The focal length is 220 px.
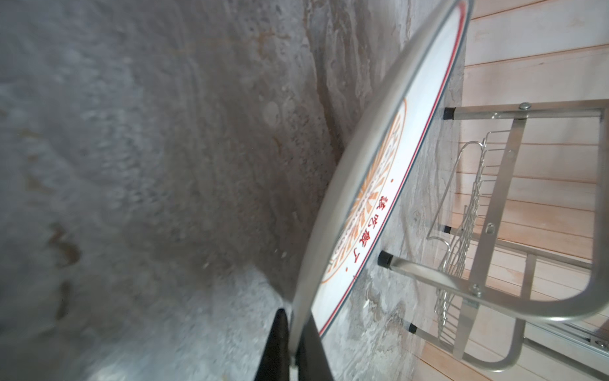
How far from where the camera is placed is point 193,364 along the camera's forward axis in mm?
93

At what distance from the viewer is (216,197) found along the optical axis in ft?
0.29

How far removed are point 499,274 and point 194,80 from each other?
91.0 cm

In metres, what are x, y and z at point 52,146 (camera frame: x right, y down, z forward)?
(-0.063, -0.010, 0.052)

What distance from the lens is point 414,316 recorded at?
46.4 cm

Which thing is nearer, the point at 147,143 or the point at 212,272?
the point at 147,143

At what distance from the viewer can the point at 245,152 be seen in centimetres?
9.3

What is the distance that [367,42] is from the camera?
0.15 m

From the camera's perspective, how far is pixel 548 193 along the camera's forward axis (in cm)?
46.3

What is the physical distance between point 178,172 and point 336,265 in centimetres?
11.0

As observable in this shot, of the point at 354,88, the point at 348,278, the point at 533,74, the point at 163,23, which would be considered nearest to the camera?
the point at 163,23

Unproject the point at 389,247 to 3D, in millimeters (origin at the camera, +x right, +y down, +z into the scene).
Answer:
(97, 61, 259)

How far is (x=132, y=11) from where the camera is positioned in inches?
2.32

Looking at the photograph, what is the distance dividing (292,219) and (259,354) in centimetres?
7.5

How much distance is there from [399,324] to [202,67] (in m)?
0.44

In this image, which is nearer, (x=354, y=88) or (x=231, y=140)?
(x=231, y=140)

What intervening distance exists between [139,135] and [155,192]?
0.057 feet

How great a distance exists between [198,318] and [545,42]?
51.2 cm

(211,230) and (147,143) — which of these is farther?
(211,230)

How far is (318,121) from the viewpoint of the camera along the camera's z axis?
0.12m

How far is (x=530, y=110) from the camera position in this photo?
275 mm

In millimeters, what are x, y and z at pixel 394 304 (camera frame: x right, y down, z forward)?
(131, 156, 327)

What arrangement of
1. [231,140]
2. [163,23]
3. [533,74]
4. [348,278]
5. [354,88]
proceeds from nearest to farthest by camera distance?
[163,23], [231,140], [354,88], [348,278], [533,74]
